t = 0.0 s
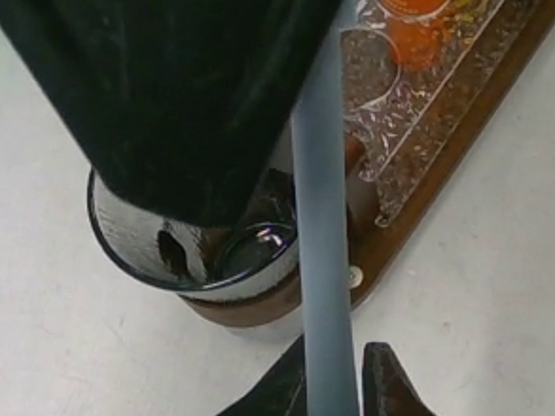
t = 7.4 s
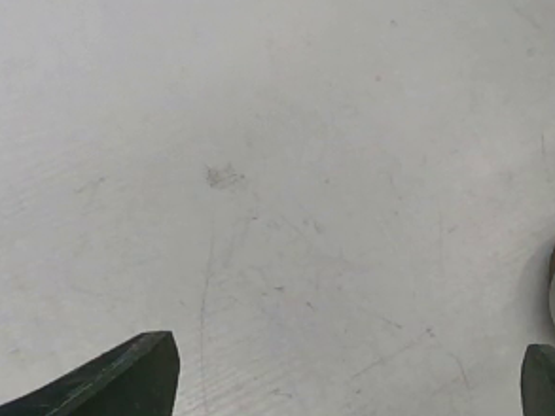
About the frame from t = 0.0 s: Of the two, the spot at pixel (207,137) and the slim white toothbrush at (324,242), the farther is the slim white toothbrush at (324,242).
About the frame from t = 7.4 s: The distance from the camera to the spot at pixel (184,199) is 39.4 centimetres.
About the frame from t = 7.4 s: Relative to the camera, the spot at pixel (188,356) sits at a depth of 36.6 centimetres.
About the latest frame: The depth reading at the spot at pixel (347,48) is 43.5 centimetres.
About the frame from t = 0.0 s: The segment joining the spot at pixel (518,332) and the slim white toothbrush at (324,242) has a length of 28.1 centimetres.
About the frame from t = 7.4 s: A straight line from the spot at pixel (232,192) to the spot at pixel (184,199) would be 2.5 centimetres long.
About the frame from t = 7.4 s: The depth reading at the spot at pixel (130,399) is 12.5 centimetres.
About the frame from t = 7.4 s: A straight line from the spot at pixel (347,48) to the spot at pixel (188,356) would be 19.6 centimetres long.
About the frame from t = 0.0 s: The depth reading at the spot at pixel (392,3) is 32.6 centimetres.
